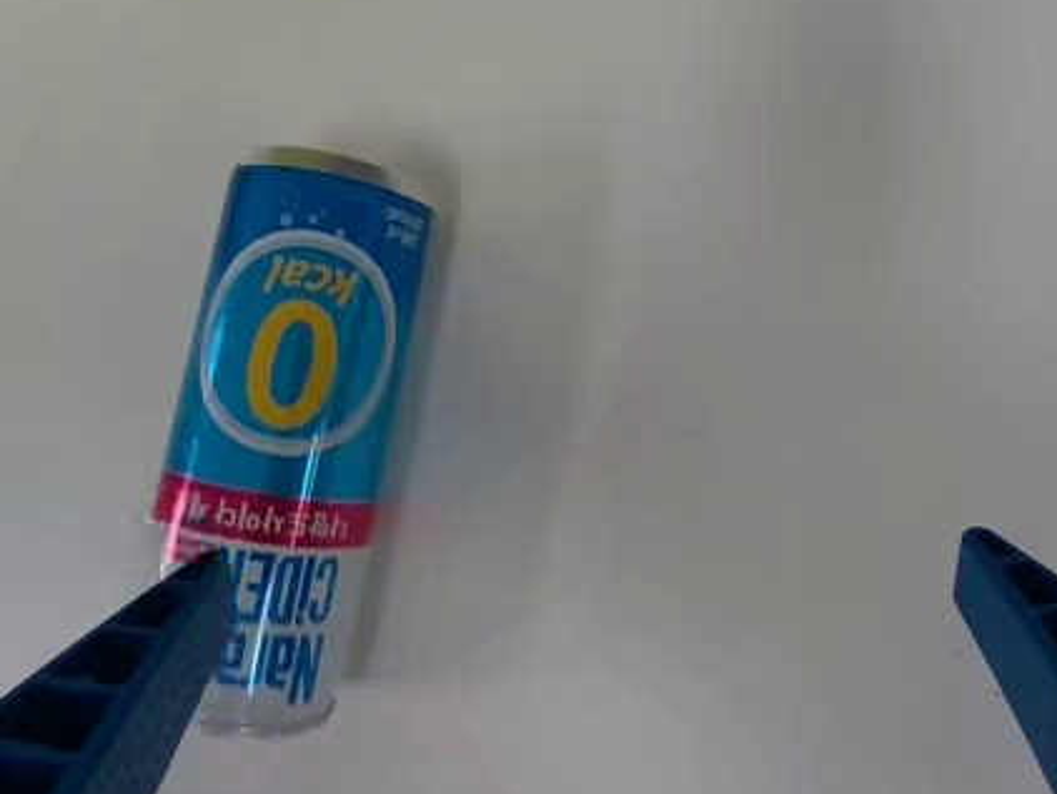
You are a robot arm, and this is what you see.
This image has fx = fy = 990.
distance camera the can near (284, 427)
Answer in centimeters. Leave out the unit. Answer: 22.3
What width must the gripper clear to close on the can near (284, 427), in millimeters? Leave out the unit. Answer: 51
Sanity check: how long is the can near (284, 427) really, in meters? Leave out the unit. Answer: 0.131
